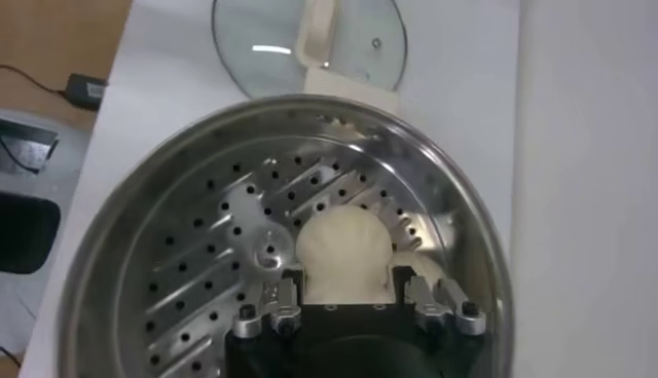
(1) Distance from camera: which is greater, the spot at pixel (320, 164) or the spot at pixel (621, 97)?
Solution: spot at pixel (621, 97)
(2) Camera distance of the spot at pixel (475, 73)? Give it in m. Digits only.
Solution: 0.504
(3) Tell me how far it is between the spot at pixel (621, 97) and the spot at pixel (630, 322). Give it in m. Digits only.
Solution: 0.250
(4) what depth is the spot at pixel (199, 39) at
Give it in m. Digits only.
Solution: 0.460
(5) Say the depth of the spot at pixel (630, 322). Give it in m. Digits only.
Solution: 0.350
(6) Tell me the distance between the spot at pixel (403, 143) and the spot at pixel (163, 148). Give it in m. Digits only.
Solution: 0.164
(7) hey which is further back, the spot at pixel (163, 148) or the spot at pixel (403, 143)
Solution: spot at pixel (403, 143)
